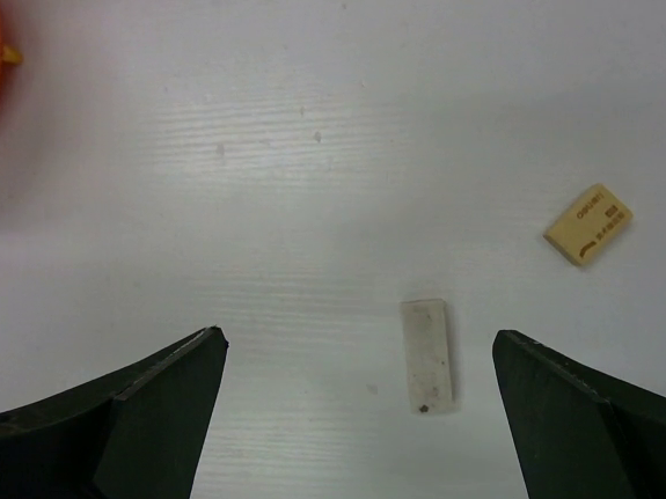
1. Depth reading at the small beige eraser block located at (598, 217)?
Close to 20.3 cm.
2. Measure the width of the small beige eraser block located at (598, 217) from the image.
I'd say 2.3 cm.
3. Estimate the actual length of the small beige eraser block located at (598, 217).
It's 3.4 cm long.
